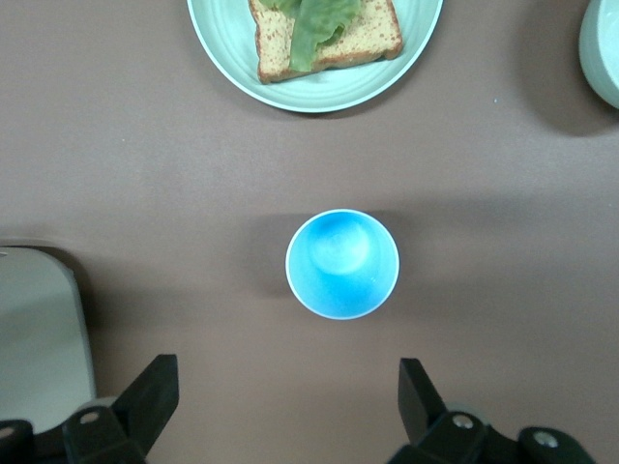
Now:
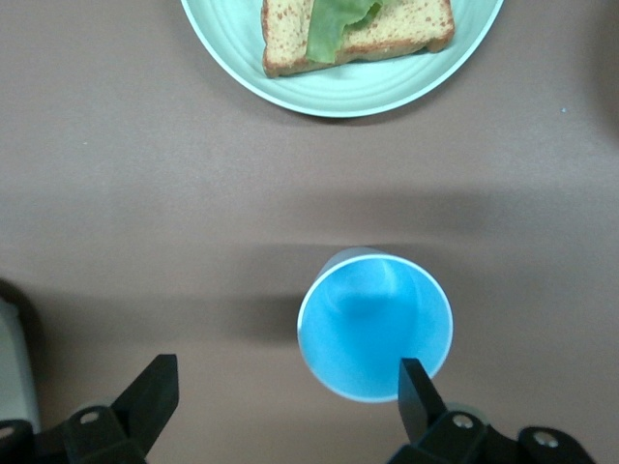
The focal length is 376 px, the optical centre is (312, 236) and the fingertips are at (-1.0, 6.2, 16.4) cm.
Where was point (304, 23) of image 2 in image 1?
[287, 42]
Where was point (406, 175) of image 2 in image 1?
[374, 156]
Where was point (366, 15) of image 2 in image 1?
[333, 35]
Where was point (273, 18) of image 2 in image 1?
[264, 39]
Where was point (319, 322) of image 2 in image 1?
[310, 276]
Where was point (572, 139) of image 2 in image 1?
[503, 124]
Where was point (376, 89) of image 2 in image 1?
[346, 89]
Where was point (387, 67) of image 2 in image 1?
[354, 72]
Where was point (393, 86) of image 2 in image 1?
[359, 86]
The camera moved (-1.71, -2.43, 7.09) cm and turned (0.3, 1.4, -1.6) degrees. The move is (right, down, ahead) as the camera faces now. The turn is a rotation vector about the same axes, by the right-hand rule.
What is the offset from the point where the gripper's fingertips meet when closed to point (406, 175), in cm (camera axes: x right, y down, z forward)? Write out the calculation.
Match in image 1: (374, 156)
Lens distortion: small
With the camera's turn undone = (374, 156) rotated by (-0.3, -1.4, 1.6) degrees = (367, 160)
Disparity in x = 367 − 406 = -39 px
Pixels from centre = 367 − 312 = 55 px
Depth = (focal length × move right − pixels from centre × move ahead) / disparity = (376 × (-1.71) − 55 × 7.09) / (-39) = (-642.96 − 389.95) / (-39) = -1032.91 / (-39) = 26.5 cm
Right of the camera = (x − centre x) × depth / focal length = (406 − 312) × 26.5 / 376 = 6.6 cm
Down from the camera = (y − centre y) × depth / focal length = (175 − 236) × 26.5 / 376 = -4.3 cm
From the fingertips = (right, down, depth) − fingertips = (6.6, -4.3, 26.5) − (-1.0, 6.2, 16.4) = (7.6, -10.5, 10.1) cm
Would the fingertips close on that exact spot? no
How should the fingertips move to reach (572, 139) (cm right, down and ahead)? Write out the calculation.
Match in image 1: (503, 124)
Lens distortion: small
With the camera's turn undone = (503, 124) rotated by (-0.3, -1.4, 1.6) degrees = (494, 133)
Disparity in x = 494 − 572 = -78 px
Pixels from centre = 494 − 312 = 182 px
Depth = (focal length × move right − pixels from centre × move ahead) / disparity = (376 × (-1.71) − 182 × 7.09) / (-78) = (-642.96 − 1290.38) / (-78) = -1933.34 / (-78) = 24.8 cm
Right of the camera ≈ 17.4 cm
Down from the camera ≈ -6.4 cm
From the fingertips = (right, down, depth) − fingertips = (17.4, -6.4, 24.8) − (-1.0, 6.2, 16.4) = (18.4, -12.6, 8.4) cm
Would the fingertips close on that exact spot? no
